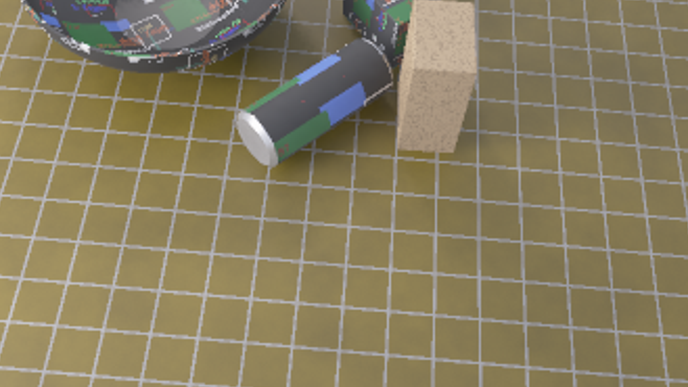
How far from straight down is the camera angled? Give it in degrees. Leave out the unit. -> 31
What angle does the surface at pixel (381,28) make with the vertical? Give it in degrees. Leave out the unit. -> 0
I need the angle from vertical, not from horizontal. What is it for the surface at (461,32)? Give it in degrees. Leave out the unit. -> 90
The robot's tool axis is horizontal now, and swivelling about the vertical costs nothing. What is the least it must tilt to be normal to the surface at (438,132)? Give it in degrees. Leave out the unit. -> 0
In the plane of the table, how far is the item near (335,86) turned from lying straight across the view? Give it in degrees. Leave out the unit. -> 40
